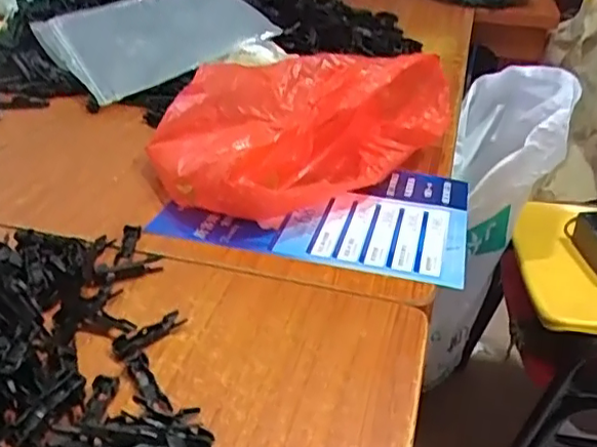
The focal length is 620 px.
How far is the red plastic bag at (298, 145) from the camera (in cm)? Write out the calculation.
Edge pixels: (147, 145), (451, 119)
Actual size: about 32.7 cm
Apparent size = sqrt((451 - 147)^2 + (145 - 119)^2) = 305 px
Distance = focal length * actual size / apparent size = 620 * 32.7 / 305 = 66.5 cm
